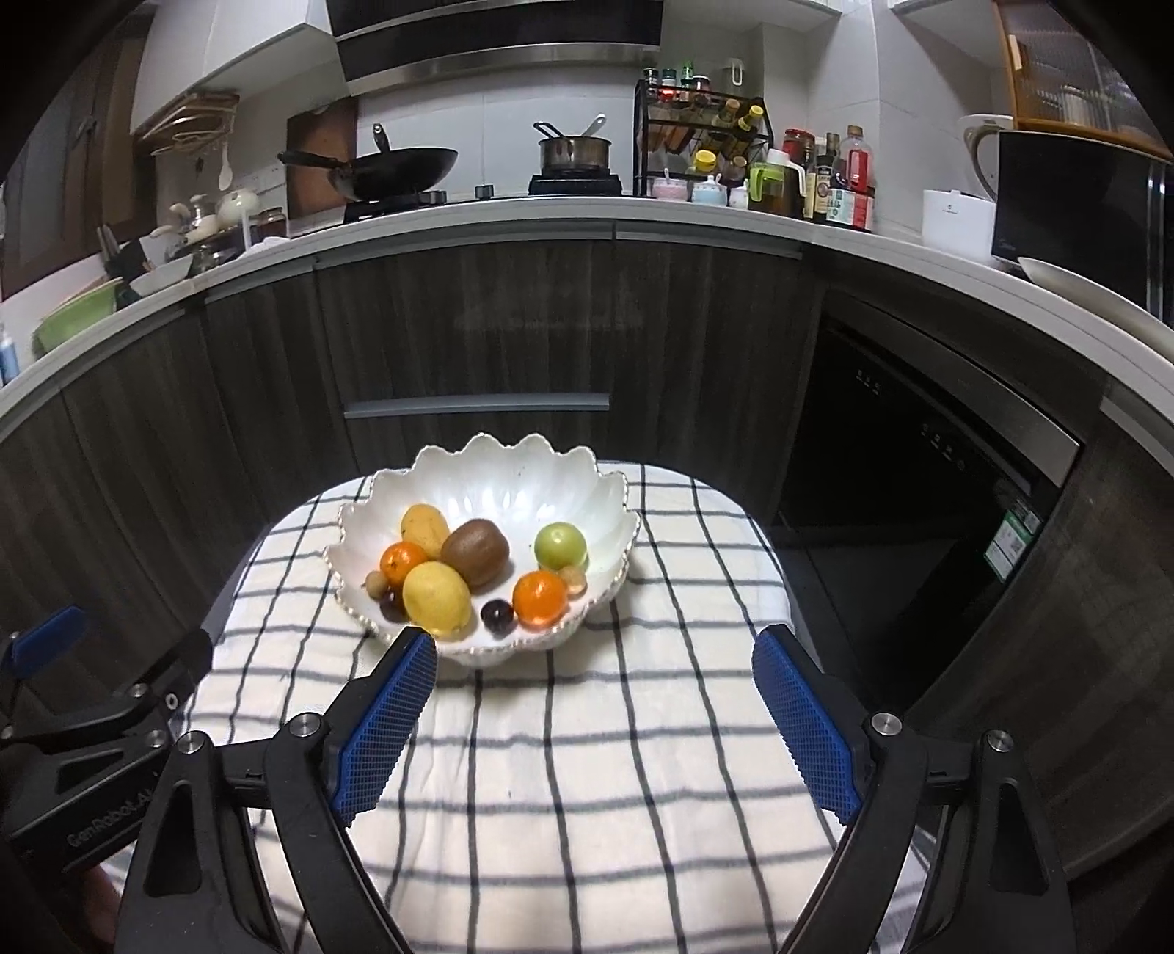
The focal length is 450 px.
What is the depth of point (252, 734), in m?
0.259
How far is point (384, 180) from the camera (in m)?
0.748
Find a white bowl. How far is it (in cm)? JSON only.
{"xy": [523, 488], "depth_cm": 50.2}
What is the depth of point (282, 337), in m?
0.763
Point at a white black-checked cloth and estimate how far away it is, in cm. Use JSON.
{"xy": [601, 793], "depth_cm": 26.2}
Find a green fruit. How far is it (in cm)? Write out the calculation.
Location: (560, 544)
Endpoints: (534, 552), (585, 541)
Size in pixels = sqrt((585 - 534)^2 + (552 - 541)^2) = 52 px
Real size: about 4.7 cm
Depth = focal length * real size / size in pixels = 450 * 4.7 / 52 = 40.7 cm
